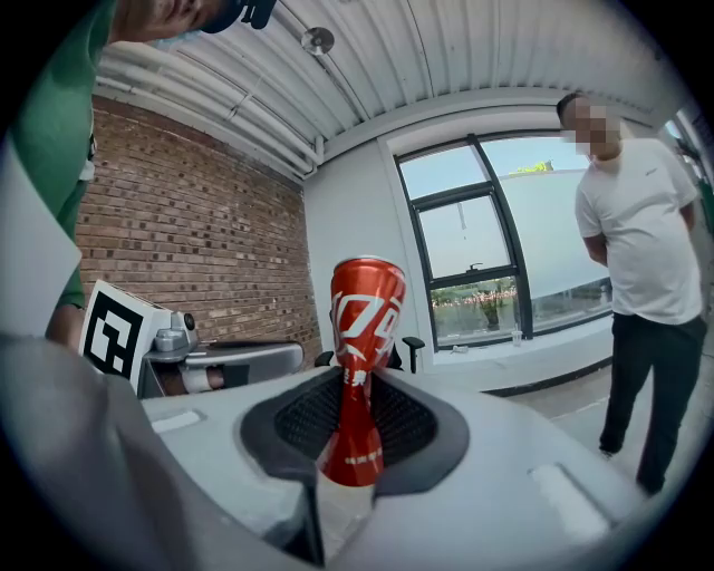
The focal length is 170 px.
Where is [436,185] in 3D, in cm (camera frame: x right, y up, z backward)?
(80.9, 103.9, -150.6)

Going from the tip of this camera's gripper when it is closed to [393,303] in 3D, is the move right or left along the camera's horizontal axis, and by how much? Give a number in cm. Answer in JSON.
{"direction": "right", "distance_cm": 2.9}

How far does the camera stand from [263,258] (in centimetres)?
128.0

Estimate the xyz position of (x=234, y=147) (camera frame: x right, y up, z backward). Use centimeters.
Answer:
(-110.0, 122.4, -103.1)

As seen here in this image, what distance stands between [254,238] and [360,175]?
1201 millimetres

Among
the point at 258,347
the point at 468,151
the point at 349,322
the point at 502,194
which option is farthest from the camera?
the point at 468,151

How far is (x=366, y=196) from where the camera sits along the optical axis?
1538mm

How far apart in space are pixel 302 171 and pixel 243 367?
2.061m

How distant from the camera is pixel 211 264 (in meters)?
0.888

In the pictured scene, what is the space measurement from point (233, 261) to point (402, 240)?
134.4 centimetres

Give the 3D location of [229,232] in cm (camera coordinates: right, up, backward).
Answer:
(-94.7, 38.8, -102.0)

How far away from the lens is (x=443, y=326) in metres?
1.532

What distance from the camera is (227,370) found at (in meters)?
0.107

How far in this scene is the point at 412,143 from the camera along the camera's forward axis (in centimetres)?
144.8

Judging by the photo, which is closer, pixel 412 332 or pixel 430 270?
pixel 412 332

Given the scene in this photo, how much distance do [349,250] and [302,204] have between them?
87.2 centimetres

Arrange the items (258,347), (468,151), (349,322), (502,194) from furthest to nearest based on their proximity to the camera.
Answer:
(468,151) > (502,194) > (258,347) > (349,322)

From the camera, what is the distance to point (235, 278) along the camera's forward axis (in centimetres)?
104.1

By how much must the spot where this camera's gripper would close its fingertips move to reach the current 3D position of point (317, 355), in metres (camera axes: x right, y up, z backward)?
(-0.428, -0.679, -1.551)

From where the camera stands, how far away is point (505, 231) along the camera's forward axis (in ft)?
3.985

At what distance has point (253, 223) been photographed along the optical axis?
1.220 meters

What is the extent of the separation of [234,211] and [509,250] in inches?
92.71

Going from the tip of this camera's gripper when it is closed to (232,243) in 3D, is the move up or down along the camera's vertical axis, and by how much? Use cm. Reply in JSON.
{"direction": "up", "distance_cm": 35.9}

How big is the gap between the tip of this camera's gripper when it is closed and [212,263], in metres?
1.256

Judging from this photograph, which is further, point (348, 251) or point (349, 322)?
point (348, 251)

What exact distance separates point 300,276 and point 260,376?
1610 millimetres

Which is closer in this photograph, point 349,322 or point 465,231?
point 349,322
